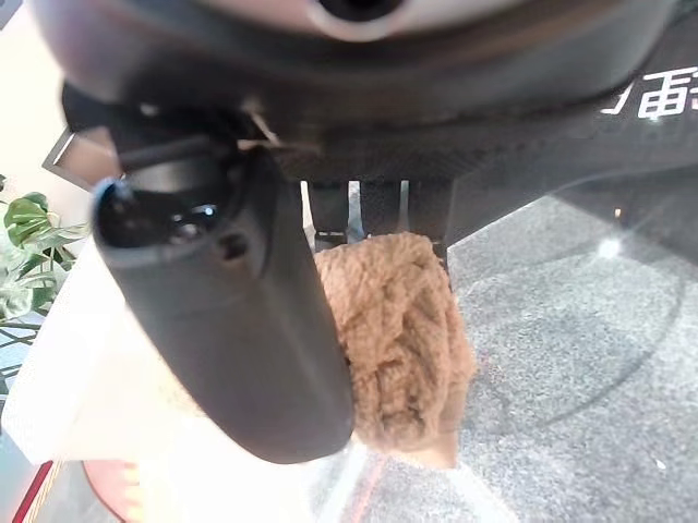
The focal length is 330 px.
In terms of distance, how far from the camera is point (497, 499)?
40.1cm

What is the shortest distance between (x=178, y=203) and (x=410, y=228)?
0.08m

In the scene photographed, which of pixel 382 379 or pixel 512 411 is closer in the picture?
pixel 382 379

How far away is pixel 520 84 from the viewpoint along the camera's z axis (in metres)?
0.05

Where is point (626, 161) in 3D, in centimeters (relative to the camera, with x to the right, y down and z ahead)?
(11.9, -4.8, 14.0)

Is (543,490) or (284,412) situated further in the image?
(543,490)

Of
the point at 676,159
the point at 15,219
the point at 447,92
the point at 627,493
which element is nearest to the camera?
the point at 447,92

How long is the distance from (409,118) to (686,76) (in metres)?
0.15

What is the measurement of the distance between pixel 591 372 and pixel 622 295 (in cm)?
10.3

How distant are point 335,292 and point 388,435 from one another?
0.135 ft

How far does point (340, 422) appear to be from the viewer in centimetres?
7.9

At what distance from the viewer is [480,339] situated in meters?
0.50

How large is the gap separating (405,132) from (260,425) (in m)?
0.07

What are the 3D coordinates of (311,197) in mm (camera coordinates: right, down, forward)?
(-12, -26, 115)

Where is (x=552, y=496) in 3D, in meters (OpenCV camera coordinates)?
(0.232, 0.251, 0.371)

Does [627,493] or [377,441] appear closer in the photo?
[377,441]

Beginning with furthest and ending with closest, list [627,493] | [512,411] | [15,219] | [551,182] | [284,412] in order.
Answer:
1. [15,219]
2. [512,411]
3. [627,493]
4. [551,182]
5. [284,412]

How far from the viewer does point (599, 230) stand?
1.502 feet

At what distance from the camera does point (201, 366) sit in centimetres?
6.0

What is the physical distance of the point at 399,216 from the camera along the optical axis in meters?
0.12

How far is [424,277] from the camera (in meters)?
0.10

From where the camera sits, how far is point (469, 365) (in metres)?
0.10

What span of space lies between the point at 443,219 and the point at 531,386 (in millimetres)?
413
